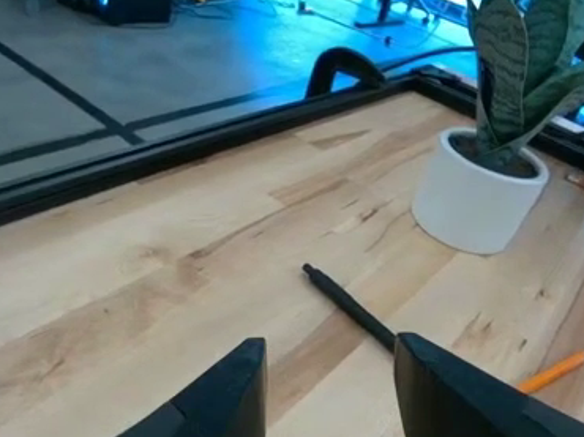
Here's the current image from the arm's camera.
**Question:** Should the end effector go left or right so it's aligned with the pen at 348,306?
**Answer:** Right.

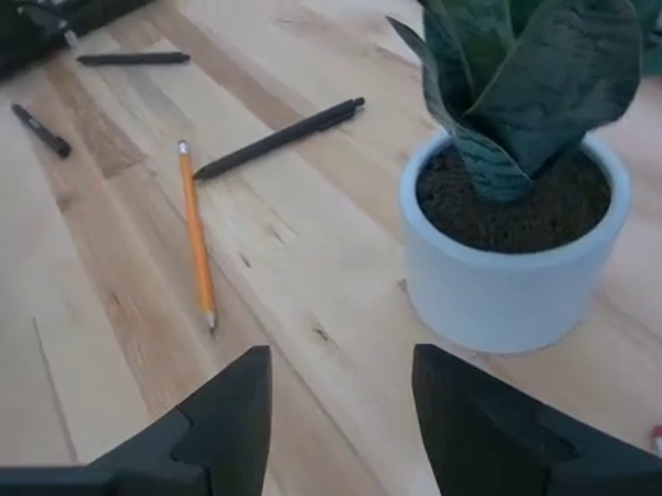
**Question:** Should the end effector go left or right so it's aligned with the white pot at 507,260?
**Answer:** Right.

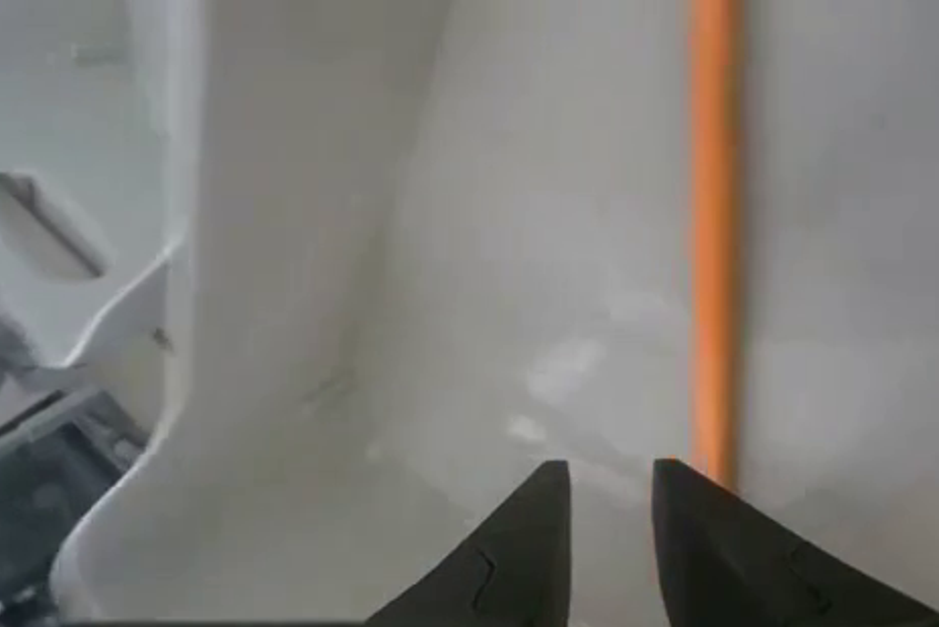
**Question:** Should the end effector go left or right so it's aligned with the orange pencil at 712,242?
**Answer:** Right.

